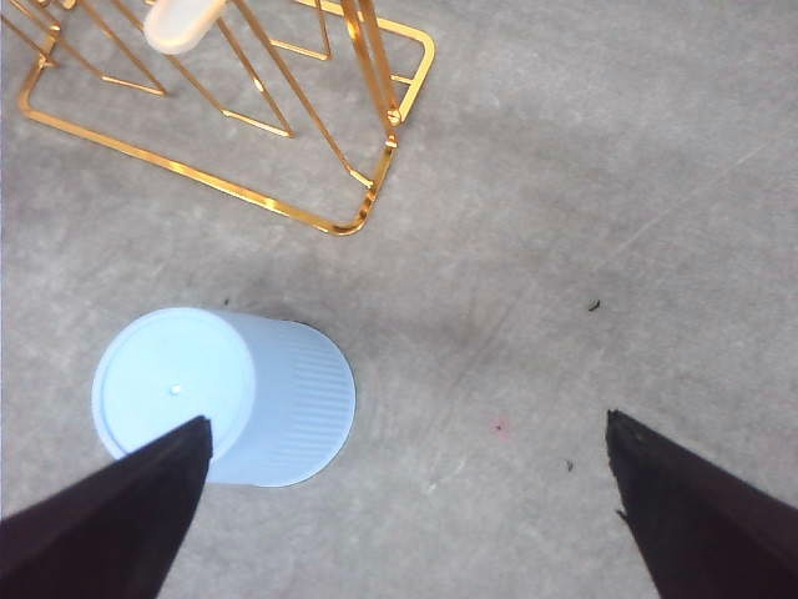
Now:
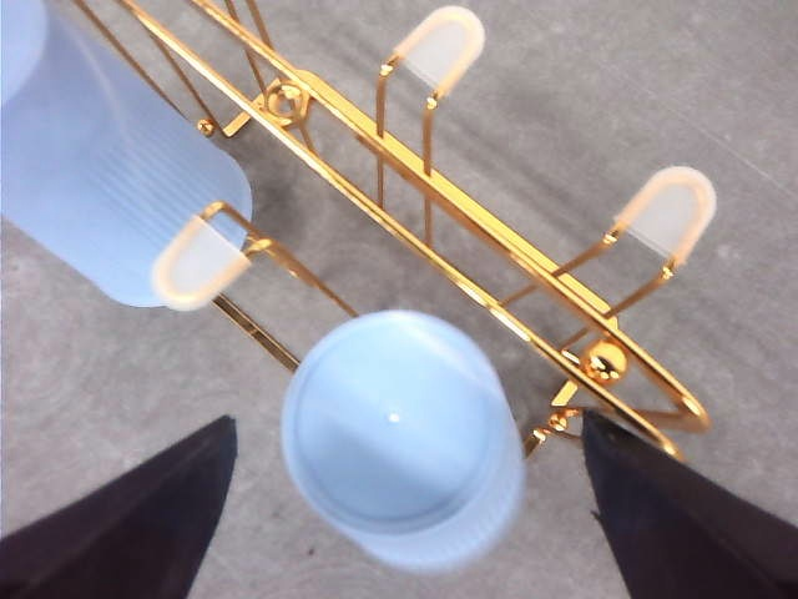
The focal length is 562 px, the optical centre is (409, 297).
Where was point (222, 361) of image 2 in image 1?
[110, 181]
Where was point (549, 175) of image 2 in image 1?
out of view
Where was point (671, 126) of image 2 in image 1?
out of view
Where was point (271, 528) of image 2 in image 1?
[187, 294]
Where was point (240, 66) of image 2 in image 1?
out of view
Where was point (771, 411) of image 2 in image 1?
[577, 70]
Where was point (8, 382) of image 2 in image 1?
out of view
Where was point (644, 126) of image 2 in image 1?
out of view
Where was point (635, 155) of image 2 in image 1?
out of view
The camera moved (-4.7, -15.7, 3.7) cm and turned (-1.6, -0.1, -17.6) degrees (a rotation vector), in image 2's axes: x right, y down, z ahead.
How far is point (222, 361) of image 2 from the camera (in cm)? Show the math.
Match in image 1: (110, 181)
Lens distortion: small
Corrected for the turn = (110, 181) rotated by (1.6, 0.1, 17.6) degrees = (161, 79)
Parallax in y = 79 - 361 = -282 px
Pixels from centre = 79 - 297 = -218 px
Depth = (focal length * move down - pixels from centre * move ahead) / parallax = (562 * (-15.7) - (-218) * 3.7) / (-282) = (-8823.4 - (-806.6)) / (-282) = -8016.8 / (-282) = 28.4 cm
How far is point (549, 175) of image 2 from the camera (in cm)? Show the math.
Match in image 1: out of view, so can't triangulate
Estimated depth ~ 30.6 cm
